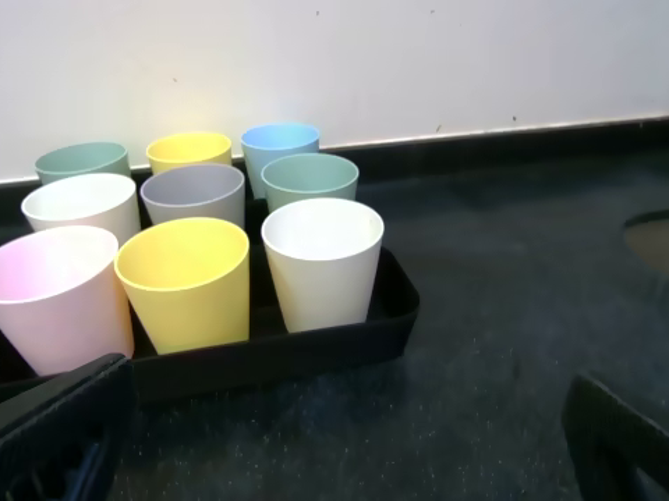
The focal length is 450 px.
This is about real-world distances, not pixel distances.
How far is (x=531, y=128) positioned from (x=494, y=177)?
0.077m

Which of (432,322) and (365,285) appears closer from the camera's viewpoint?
(365,285)

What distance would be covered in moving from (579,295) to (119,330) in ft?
1.084

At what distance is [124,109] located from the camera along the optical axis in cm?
42.0

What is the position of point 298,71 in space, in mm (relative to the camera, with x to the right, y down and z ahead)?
(-35, -176, 444)

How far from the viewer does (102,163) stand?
0.402 meters

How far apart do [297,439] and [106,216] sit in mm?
194

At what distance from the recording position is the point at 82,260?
0.906ft

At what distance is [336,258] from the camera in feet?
0.796

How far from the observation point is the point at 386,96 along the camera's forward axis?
48.2 centimetres

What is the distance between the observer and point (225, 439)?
0.248 metres

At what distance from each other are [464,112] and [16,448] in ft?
1.712

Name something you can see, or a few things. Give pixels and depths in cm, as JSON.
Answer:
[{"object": "tray", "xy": [350, 341], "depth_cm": 27.3}]

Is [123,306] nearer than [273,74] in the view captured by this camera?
Yes

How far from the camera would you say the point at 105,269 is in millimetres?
238

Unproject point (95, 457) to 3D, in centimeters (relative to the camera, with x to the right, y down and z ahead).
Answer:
(-4.9, 4.3, 9.2)

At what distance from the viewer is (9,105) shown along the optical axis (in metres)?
0.397

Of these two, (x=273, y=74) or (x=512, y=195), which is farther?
(x=512, y=195)
